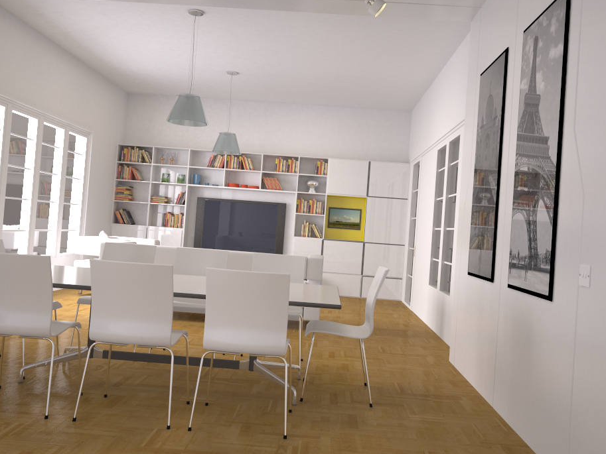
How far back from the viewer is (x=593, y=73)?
2917 millimetres

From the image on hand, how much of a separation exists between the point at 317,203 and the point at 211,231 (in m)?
2.04

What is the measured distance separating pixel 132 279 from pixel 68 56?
6419 millimetres

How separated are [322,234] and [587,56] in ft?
26.5

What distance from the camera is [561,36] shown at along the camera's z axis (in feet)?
10.8

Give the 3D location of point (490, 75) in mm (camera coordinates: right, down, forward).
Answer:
(1545, -1249, 4818)

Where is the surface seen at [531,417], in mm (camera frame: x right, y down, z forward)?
(1338, 1119, 3465)

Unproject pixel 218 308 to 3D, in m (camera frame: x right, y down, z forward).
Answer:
(-0.48, 0.46, 3.35)

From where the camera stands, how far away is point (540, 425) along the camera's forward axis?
10.9ft

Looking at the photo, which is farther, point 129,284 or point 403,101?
point 403,101

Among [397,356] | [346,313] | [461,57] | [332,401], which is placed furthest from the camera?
[346,313]

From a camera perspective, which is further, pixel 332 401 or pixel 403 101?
pixel 403 101

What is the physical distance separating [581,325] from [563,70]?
56.0 inches

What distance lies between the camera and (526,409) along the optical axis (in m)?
3.55

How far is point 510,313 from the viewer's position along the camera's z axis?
396cm

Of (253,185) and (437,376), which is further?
(253,185)

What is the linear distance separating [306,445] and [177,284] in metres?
1.52

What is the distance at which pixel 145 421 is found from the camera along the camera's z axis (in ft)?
11.3

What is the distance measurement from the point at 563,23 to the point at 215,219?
829 cm

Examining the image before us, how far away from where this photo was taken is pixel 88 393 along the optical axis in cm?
390

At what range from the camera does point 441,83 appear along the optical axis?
8.08 m

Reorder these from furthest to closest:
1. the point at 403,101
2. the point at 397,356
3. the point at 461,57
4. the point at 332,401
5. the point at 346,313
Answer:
1. the point at 403,101
2. the point at 346,313
3. the point at 461,57
4. the point at 397,356
5. the point at 332,401

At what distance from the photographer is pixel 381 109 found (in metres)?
10.9
